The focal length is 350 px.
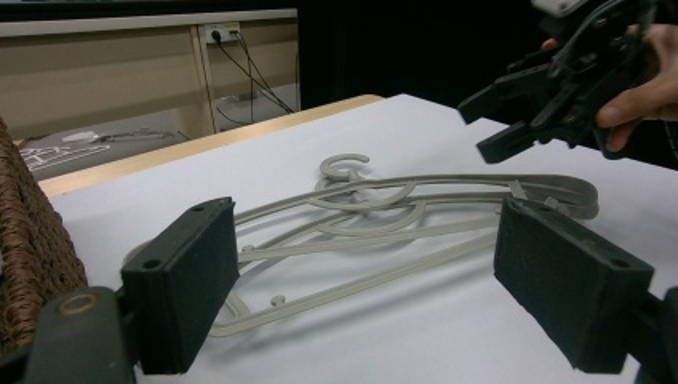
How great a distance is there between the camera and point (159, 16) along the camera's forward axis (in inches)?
51.40

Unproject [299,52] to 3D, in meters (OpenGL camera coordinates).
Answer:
(-0.156, 0.561, -1.385)

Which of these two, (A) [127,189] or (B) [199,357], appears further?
(A) [127,189]

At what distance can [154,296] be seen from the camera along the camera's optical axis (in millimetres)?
66

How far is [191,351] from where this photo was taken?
0.07 m

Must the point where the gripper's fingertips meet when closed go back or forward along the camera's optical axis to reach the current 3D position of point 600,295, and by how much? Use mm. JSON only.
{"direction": "back", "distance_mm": 47}

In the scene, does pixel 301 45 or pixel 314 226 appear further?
pixel 301 45

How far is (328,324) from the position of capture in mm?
248

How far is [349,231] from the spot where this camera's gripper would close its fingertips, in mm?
204

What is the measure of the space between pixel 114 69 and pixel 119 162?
1099 mm

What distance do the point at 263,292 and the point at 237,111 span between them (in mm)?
2019

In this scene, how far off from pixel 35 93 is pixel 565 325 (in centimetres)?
164.7

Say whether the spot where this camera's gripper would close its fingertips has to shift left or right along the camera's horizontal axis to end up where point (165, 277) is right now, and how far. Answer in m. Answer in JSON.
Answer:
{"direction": "left", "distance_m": 0.042}

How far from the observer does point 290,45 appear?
5.631ft

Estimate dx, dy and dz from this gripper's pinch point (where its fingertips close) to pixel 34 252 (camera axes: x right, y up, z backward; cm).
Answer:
(-14.2, -1.8, -3.6)

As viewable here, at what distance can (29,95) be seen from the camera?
1211mm

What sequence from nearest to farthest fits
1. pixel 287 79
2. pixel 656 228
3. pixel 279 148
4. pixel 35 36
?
pixel 656 228 < pixel 279 148 < pixel 35 36 < pixel 287 79

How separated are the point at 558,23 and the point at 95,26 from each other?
146.1 centimetres

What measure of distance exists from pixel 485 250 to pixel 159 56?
59.51 inches

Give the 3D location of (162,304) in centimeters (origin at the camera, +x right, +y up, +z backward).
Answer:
(-3.4, -2.2, -6.6)

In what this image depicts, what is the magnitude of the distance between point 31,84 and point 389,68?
1.26 m

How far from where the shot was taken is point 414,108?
25.44 inches

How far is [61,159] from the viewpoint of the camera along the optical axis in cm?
171.3

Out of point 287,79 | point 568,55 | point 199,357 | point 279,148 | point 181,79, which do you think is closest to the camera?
point 199,357

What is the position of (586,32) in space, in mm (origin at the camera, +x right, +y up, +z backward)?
(182, 118, -253)

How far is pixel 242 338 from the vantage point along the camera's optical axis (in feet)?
0.78

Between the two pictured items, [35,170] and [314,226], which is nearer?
[314,226]
